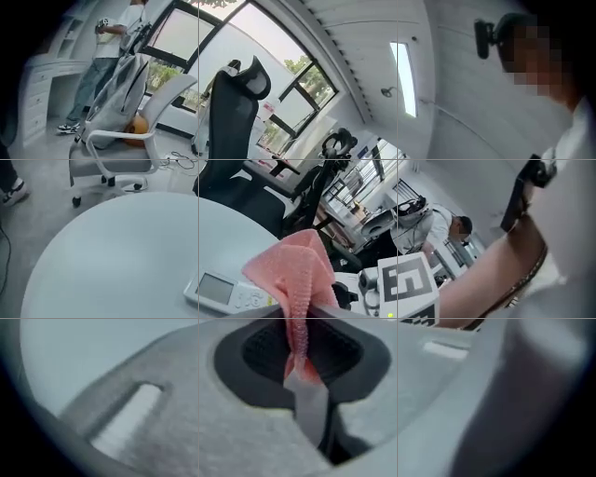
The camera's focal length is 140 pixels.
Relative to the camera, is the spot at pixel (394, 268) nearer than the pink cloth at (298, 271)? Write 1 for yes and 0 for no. 0
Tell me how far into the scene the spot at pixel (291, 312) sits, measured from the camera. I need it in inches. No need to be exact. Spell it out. four inches
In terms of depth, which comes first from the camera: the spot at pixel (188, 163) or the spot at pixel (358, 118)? the spot at pixel (188, 163)
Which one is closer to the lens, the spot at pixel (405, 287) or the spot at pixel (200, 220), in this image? the spot at pixel (405, 287)
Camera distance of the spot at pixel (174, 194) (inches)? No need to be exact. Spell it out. nine inches
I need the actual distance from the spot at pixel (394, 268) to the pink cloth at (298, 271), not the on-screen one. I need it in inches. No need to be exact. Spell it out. five inches
